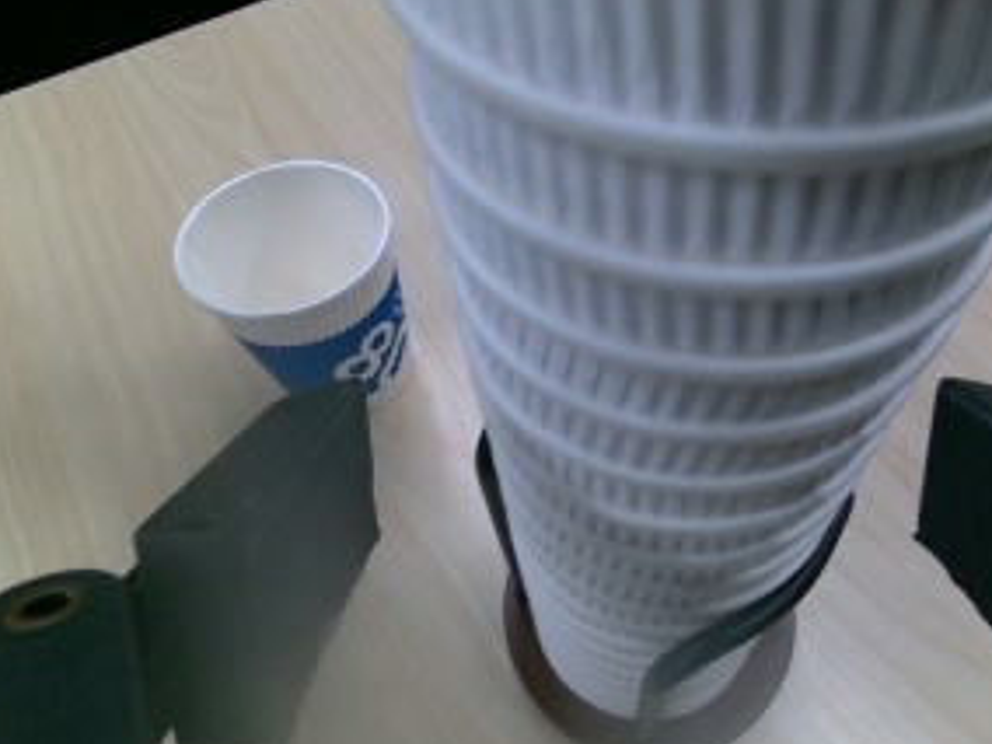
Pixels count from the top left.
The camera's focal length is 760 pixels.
1. Is the small cup at pixel (281, 256) more than 200 mm wide?
no
2. With the small cup at pixel (281, 256) as the reference, is the ribbed paper cup at pixel (724, 40) to its left or right in the image?
right
3. Looking at the ribbed paper cup at pixel (724, 40), would the small cup at pixel (281, 256) have to come closer to the camera or go farther from it to end up there?
closer
